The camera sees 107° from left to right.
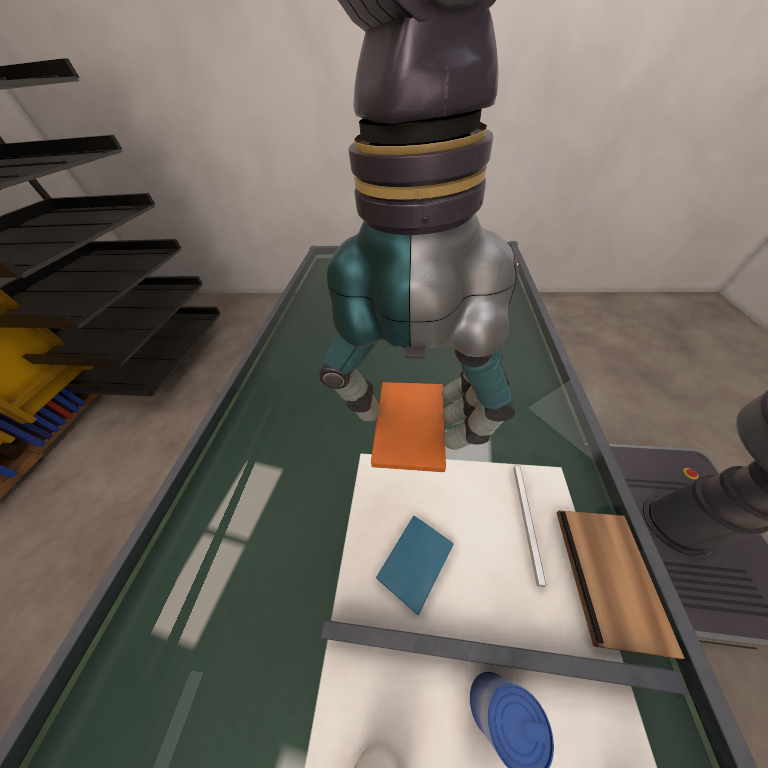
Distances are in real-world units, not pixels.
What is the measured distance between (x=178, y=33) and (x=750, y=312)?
165.06 inches

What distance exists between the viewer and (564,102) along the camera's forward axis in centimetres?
161.9

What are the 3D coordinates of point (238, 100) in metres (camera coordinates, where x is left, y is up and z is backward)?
(0.916, 1.785, -1.763)

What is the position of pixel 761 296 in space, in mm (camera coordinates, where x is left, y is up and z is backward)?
(-2740, 635, -2033)

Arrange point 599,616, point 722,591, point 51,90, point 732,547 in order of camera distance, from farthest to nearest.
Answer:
point 51,90 > point 732,547 > point 722,591 > point 599,616

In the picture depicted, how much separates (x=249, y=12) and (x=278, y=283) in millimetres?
1617

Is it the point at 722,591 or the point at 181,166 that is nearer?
the point at 722,591

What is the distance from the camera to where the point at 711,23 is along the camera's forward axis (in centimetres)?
136.9

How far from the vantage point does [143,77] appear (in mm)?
1731

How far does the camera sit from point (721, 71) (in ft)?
4.840

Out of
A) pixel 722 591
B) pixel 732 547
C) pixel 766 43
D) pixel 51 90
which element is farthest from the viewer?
pixel 51 90

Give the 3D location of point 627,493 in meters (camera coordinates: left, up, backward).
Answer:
(-0.506, -0.228, -0.582)

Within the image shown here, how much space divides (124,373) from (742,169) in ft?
13.709

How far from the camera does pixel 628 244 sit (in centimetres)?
213.8

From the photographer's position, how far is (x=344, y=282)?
211 millimetres

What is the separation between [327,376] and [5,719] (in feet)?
6.200

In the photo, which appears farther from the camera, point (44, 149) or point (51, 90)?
point (51, 90)

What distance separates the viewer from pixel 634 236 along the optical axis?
2093 millimetres

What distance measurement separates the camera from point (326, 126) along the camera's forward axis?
1.812 meters

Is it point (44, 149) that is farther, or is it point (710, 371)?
point (710, 371)

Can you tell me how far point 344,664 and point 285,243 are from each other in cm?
269.6

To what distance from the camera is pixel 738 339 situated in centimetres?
196.3

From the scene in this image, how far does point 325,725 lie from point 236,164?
9.217 feet
